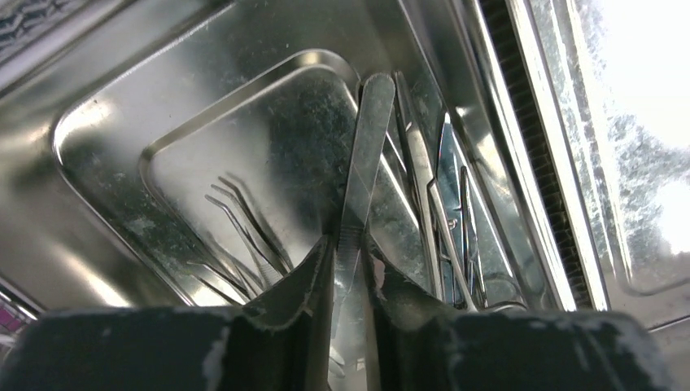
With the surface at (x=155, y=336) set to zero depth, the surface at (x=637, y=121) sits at 10.3 cm.
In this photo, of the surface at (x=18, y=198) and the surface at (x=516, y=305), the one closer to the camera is the surface at (x=18, y=198).
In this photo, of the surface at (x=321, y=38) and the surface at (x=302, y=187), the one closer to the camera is the surface at (x=321, y=38).
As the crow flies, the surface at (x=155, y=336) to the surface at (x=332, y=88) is 11.3 cm.
